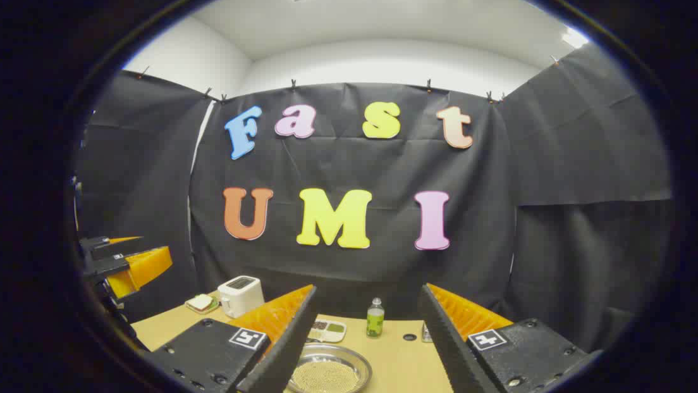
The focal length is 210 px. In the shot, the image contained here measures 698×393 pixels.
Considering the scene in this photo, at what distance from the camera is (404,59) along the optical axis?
3.668ft

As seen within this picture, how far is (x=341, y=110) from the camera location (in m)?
1.046

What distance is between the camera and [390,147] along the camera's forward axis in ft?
3.174

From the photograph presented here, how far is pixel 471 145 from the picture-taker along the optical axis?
886 millimetres

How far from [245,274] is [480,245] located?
4.044 feet

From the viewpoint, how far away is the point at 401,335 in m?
0.600

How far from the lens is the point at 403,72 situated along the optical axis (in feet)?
3.530

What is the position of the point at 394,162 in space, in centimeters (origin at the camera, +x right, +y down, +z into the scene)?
(22.0, -18.7, 95.7)

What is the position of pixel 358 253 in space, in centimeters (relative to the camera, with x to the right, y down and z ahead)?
(4.0, 29.7, 90.3)

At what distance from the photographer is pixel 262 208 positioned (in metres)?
0.976

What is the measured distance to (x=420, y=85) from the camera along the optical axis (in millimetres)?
1016

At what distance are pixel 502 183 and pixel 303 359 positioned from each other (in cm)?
122.4

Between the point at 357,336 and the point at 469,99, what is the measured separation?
58.76 inches

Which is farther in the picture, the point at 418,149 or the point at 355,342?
the point at 418,149

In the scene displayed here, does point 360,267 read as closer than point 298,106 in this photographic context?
Yes

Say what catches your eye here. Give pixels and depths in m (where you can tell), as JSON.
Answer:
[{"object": "green bottle", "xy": [374, 318], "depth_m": 0.585}, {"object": "white toaster", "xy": [240, 295], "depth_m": 0.627}, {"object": "divided dish", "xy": [328, 330], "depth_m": 0.636}, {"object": "pot", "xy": [328, 373]}, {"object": "table", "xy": [404, 370]}]

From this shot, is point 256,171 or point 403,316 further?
point 256,171

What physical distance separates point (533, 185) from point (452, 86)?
845 mm
